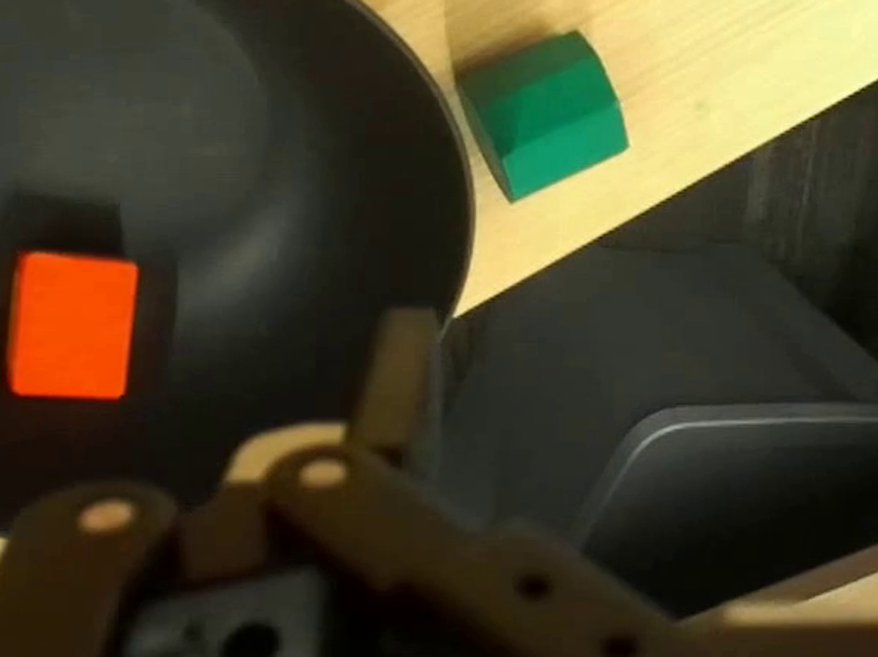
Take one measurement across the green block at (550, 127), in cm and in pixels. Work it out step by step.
Actual size ≈ 4.1 cm
Edges: (517, 47), (571, 176)
Size in the image = √((571 − 517)² + (176 − 47)²) = 140 px
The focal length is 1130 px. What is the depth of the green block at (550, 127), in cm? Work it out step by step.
Depth = focal length × actual size ÷ size in the image = 1130 × 4.1 ÷ 140 = 33.1 cm
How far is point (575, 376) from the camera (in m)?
1.41
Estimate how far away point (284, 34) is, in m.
0.29
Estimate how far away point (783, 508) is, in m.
1.45
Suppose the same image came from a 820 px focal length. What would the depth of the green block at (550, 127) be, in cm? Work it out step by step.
Depth = focal length × actual size ÷ size in the image = 820 × 4.1 ÷ 140 = 24.0 cm
